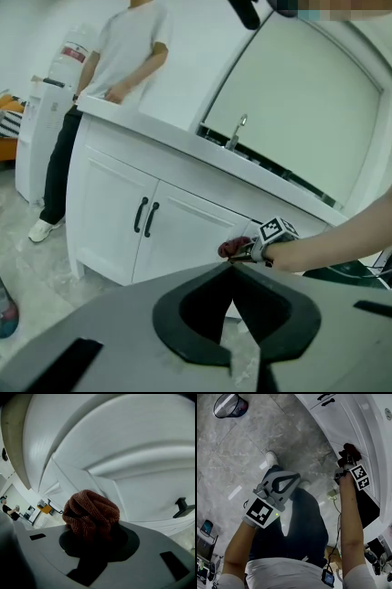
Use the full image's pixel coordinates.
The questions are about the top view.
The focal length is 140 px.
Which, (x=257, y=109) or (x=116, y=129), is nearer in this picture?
(x=116, y=129)

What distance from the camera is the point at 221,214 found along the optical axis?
38.4 cm

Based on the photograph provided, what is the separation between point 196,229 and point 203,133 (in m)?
0.787

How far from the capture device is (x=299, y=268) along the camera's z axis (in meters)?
0.208

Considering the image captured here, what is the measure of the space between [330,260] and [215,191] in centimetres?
31.2

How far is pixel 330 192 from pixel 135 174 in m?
1.388

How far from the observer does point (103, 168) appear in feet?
1.314

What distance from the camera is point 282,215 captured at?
35.9 centimetres

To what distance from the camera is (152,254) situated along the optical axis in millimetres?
447

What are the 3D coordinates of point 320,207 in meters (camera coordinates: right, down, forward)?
(0.363, 0.033, 0.303)

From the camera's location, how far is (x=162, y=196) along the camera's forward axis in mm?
392

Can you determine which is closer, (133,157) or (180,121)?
(133,157)

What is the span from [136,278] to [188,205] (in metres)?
0.382

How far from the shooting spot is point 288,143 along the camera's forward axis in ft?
2.681

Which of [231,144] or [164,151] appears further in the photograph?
[231,144]

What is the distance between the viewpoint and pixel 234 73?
0.785 m

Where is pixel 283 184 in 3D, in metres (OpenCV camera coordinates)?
(0.223, -0.029, 0.305)
